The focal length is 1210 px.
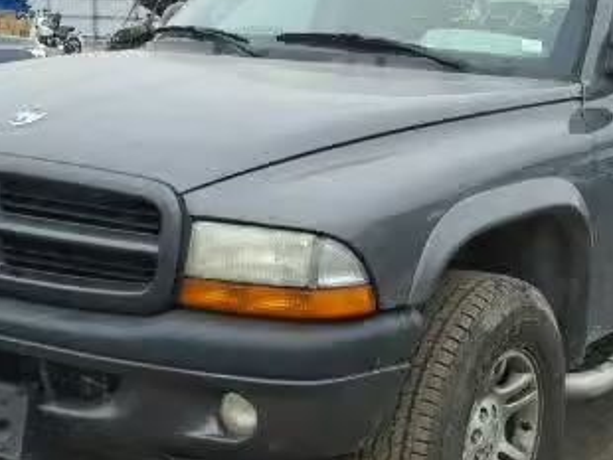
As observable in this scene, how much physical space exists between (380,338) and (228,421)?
398 mm

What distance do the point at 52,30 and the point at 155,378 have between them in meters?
22.9

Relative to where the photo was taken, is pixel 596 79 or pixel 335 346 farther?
pixel 596 79

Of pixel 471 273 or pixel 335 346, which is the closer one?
pixel 335 346

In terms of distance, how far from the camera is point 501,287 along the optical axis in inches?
126

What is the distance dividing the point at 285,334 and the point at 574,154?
126 centimetres

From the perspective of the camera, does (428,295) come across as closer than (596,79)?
Yes

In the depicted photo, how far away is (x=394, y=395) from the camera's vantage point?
286 centimetres

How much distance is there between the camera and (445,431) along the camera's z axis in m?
2.99

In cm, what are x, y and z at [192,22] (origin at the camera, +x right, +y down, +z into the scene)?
(-41, -75, 444)

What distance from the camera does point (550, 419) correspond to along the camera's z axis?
3505 mm

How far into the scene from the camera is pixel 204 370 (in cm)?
268

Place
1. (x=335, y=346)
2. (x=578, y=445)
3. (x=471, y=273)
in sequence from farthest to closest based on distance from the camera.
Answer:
(x=578, y=445)
(x=471, y=273)
(x=335, y=346)

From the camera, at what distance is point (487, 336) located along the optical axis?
3.08 m

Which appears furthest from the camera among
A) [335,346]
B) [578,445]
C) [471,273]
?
[578,445]

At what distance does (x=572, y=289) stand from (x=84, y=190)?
1.58 m

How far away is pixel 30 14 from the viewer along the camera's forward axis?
2833 centimetres

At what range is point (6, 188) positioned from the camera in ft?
9.74

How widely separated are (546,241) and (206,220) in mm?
1283

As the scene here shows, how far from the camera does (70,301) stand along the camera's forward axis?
9.37 ft

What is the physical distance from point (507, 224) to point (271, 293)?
32.5 inches

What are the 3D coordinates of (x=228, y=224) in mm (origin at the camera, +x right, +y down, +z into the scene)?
(-175, -13, 2722)

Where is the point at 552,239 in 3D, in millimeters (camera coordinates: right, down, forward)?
(737, 30, 3614)
